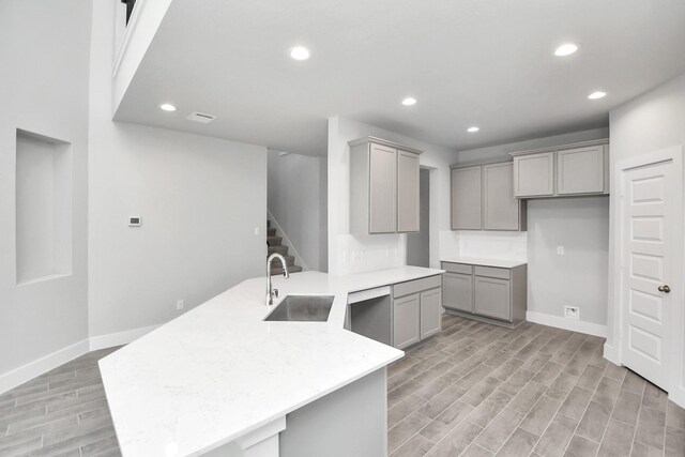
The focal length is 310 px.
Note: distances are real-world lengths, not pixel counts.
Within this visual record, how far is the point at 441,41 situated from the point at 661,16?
124cm

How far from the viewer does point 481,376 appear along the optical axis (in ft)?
9.80

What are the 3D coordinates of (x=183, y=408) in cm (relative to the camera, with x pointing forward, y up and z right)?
(101, -58, -51)

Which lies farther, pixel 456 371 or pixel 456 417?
pixel 456 371

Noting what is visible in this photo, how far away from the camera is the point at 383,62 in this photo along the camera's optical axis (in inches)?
91.4

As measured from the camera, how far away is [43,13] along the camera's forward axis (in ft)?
9.88

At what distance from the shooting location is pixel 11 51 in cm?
277

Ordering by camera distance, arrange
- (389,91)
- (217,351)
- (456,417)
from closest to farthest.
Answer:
(217,351) → (456,417) → (389,91)

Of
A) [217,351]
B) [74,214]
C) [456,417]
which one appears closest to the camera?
[217,351]

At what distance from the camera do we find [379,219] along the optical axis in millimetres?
3504

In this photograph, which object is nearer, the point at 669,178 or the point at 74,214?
the point at 669,178

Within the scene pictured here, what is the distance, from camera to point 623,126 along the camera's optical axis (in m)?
3.19

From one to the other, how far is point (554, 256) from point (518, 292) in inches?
28.7

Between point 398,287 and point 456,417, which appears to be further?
point 398,287

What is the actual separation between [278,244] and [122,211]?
3329 mm

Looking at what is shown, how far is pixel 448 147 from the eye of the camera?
512 cm

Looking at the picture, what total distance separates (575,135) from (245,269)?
4.94 metres

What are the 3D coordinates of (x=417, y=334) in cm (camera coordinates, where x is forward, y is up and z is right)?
(351, -118, 84)

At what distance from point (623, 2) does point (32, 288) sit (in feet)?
16.4

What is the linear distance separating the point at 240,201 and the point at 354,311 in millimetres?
2329

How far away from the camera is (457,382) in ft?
9.43

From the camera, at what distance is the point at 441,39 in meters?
2.02

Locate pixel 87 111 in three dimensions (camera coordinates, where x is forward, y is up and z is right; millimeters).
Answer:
(3457, 1284, -2809)
